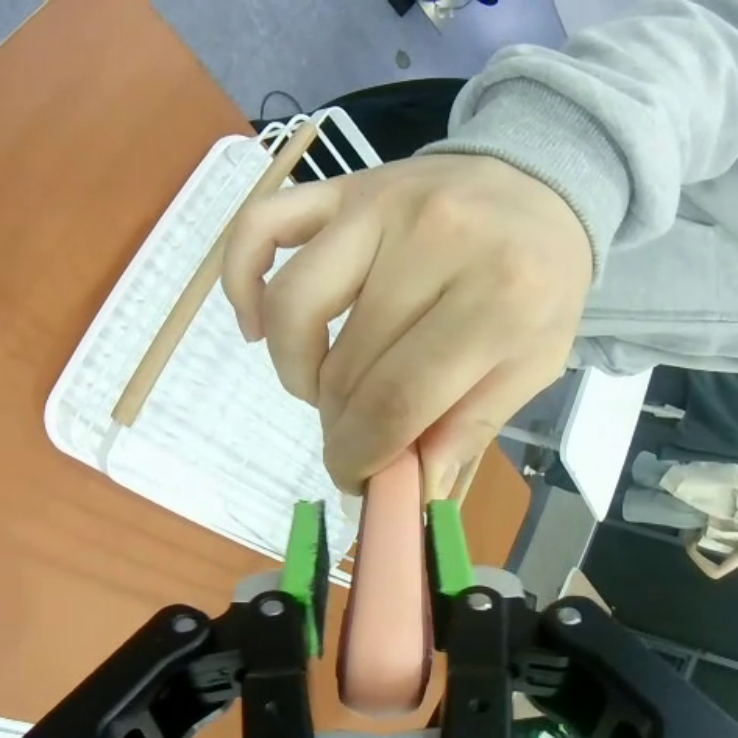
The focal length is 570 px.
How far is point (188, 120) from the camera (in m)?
0.43
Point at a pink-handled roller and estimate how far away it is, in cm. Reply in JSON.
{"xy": [384, 646], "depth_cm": 10.6}
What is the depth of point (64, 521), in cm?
40.8
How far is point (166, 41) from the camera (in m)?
0.39
